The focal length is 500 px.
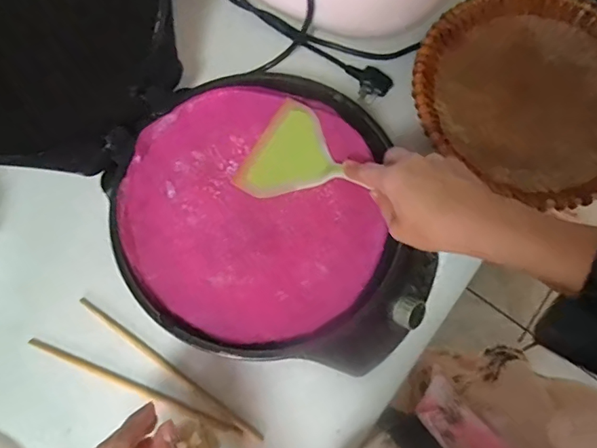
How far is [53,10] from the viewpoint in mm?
425

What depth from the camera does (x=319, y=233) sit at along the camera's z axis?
19.62 inches

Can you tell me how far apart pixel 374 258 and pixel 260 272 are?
11.2 cm

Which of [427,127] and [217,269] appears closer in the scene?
[217,269]

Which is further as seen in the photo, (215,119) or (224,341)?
(215,119)

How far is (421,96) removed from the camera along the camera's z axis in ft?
1.80

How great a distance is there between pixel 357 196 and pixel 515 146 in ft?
0.70

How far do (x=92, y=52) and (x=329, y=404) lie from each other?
40.9 centimetres

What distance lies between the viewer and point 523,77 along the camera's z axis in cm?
58.8

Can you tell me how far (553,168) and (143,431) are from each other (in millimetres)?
498

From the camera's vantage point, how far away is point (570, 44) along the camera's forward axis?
1.905 feet

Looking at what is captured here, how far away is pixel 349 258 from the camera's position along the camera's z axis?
49.1 centimetres

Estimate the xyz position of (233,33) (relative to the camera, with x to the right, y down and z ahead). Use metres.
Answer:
(-0.081, -0.234, 0.610)

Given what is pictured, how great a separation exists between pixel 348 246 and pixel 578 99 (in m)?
0.32

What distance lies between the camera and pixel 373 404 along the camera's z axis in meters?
0.50

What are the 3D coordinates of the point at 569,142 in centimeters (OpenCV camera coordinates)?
(30.1, -9.0, 57.2)

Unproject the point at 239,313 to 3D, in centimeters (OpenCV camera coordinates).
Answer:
(-5.6, 8.5, 47.3)

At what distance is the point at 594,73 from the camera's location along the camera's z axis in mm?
577

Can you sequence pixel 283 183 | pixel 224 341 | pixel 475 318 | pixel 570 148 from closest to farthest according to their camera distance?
pixel 224 341, pixel 283 183, pixel 570 148, pixel 475 318

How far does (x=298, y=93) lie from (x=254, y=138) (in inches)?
2.68

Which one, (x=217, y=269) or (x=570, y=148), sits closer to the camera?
(x=217, y=269)

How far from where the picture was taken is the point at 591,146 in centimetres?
56.4

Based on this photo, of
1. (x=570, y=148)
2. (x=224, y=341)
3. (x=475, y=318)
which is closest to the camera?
(x=224, y=341)
